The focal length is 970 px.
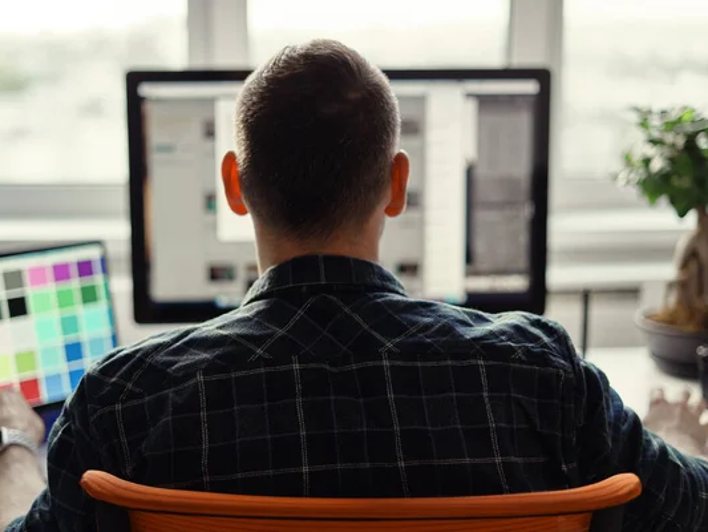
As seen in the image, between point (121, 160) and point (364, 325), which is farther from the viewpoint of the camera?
point (121, 160)

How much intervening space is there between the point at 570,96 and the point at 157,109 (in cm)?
103

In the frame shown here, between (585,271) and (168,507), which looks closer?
(168,507)

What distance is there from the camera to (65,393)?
1.33 m

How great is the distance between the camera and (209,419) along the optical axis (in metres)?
0.78

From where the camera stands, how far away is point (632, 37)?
2.07 metres

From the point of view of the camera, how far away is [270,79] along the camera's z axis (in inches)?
33.8

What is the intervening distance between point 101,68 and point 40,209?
1.02ft

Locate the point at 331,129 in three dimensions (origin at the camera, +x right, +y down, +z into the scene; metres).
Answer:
(-0.02, -0.12, 0.83)

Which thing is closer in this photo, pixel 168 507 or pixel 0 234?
pixel 168 507

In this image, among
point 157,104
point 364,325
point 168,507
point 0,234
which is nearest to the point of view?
point 168,507

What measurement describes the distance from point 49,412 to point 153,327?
43 cm

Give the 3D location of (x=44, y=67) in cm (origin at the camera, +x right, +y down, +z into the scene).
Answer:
(-62, -40, 194)

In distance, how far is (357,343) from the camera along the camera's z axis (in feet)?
2.63

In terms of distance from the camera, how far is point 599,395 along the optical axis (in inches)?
33.8

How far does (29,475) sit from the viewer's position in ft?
3.62

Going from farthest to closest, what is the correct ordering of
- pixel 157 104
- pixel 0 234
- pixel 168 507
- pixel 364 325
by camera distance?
1. pixel 0 234
2. pixel 157 104
3. pixel 364 325
4. pixel 168 507

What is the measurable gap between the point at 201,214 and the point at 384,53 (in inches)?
30.3

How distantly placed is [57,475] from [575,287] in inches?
47.1

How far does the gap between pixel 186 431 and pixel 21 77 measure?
4.53ft

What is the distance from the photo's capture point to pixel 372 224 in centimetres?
88

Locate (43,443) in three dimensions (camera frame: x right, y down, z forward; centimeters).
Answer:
(-41, 24, 128)

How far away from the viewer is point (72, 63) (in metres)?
1.94
